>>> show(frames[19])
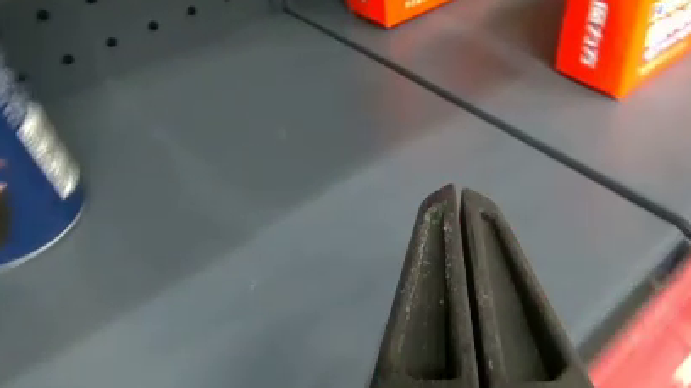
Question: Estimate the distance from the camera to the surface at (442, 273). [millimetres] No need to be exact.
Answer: 91

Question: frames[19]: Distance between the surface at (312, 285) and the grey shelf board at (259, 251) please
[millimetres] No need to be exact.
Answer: 28

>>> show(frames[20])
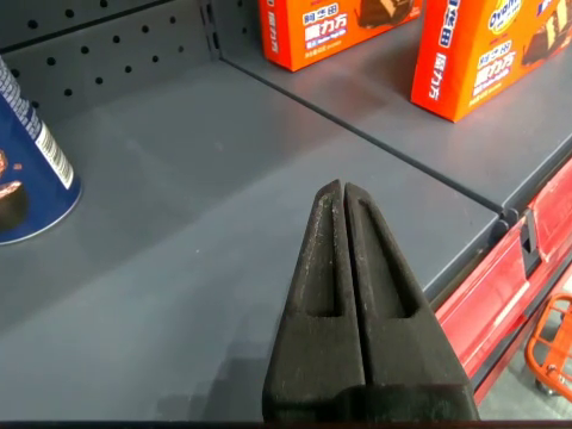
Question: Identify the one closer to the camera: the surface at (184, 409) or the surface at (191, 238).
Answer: surface at (184, 409)

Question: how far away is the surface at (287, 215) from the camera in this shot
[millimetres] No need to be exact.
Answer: 228

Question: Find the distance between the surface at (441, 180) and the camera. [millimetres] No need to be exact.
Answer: 239

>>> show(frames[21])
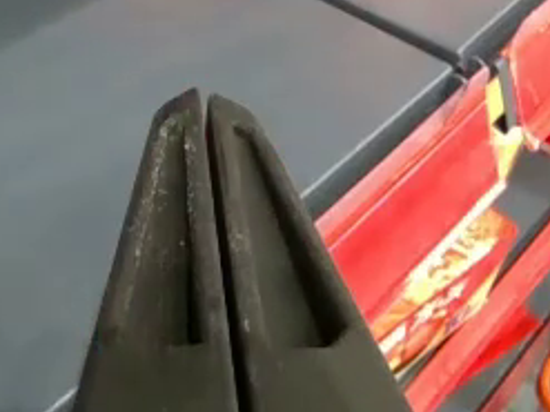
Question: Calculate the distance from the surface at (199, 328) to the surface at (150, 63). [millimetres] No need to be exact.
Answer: 190

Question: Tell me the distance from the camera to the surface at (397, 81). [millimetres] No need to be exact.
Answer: 257

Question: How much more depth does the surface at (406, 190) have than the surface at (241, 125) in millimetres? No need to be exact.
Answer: 133

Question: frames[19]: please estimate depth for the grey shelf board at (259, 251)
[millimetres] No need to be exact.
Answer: 226

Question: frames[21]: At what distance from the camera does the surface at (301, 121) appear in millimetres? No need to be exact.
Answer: 241

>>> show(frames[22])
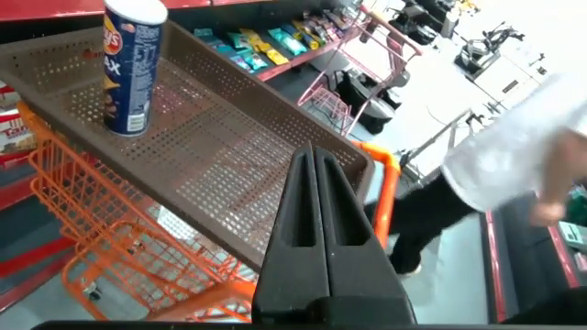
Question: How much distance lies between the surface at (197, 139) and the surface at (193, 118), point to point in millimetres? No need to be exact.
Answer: 53

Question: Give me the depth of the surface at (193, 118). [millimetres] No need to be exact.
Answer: 536

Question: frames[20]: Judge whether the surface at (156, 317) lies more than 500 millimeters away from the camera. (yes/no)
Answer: No.

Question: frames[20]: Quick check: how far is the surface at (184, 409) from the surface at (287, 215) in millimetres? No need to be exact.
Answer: 111

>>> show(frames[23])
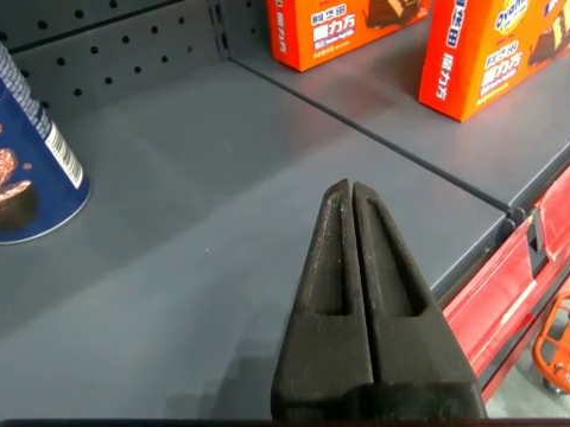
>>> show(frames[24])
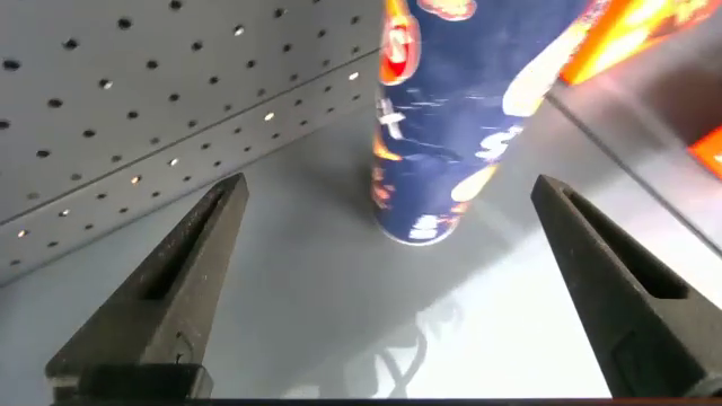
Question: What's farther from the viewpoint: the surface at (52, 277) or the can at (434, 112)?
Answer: surface at (52, 277)

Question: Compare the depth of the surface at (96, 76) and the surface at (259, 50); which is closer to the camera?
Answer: surface at (96, 76)

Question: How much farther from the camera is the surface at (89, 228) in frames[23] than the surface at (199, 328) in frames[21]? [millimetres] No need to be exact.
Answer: 159

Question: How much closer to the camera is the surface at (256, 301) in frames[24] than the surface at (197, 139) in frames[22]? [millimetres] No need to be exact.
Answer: 256

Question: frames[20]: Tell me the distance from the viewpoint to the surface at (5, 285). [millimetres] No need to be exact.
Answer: 210

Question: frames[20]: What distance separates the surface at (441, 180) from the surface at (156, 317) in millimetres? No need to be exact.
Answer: 177

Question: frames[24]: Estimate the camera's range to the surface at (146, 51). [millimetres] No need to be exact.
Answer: 188

